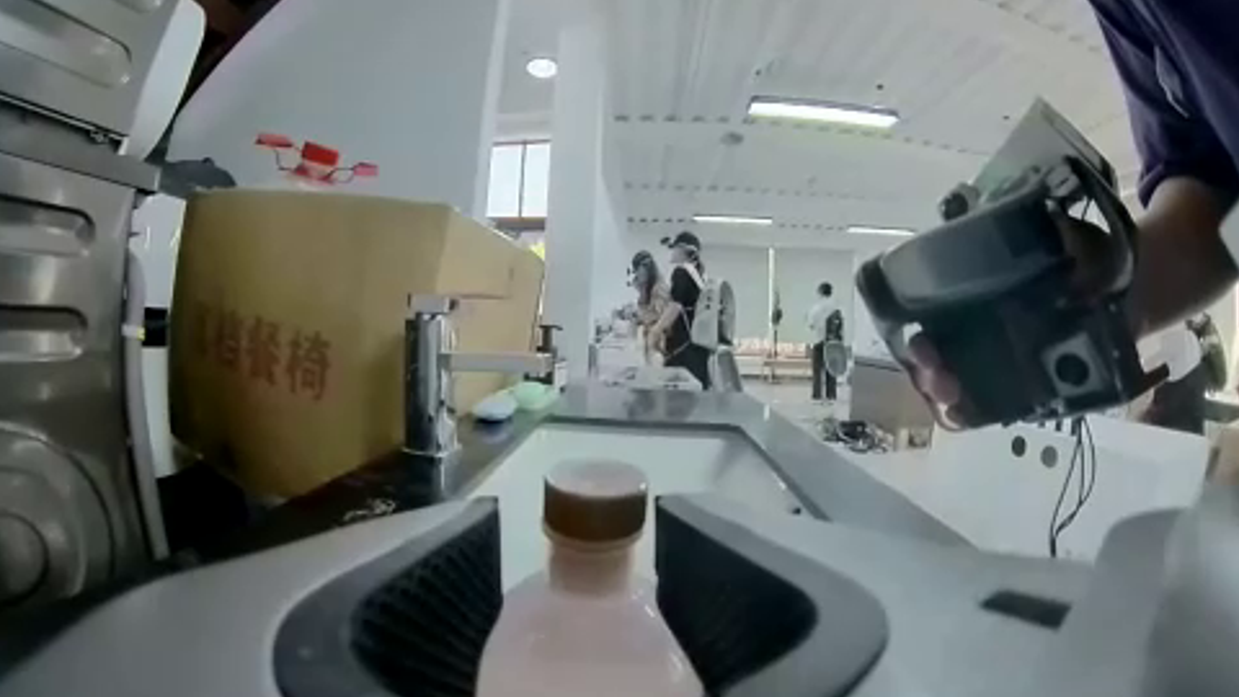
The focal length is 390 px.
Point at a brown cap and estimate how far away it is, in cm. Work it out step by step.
Position in the image: (605, 520)
Edges: (545, 503), (646, 503)
Size in the image = 646 - 545 = 101 px
Real size ≈ 2.7 cm
Distance from the camera = focal length * real size / size in the image = 390 * 2.7 / 101 = 10.4 cm
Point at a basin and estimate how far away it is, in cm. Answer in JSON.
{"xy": [680, 460], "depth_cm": 48.8}
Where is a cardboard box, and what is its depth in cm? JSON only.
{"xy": [290, 290], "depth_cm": 44.8}
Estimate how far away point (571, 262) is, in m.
1.866
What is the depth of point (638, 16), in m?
2.071
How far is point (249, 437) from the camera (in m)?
0.460
